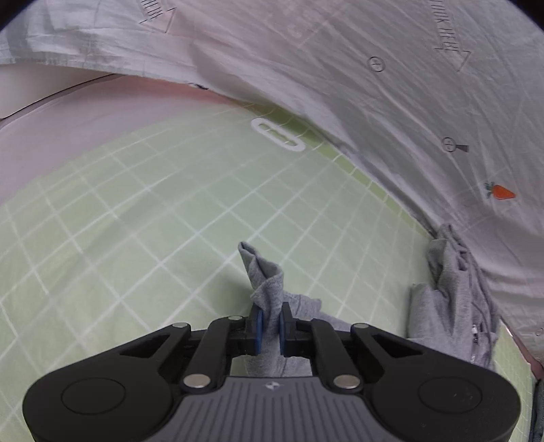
- Can you tell how much farther the camera is from pixel (393, 224) than from pixel (145, 105)?
[A] 12 cm [B] 7 cm
- B
- How far is pixel (385, 56) from me, looking through this camera?
[A] 30 cm [B] 54 cm
- A
- Which has the lower depth value, pixel (279, 224) or pixel (436, 173)?
[A] pixel (279, 224) [B] pixel (436, 173)
- A
- From the camera, how far is pixel (158, 294)?
[A] 9 cm [B] 18 cm
- B
- Pixel (68, 154) closer than 50 cm to the lens?
[A] Yes [B] No
- A
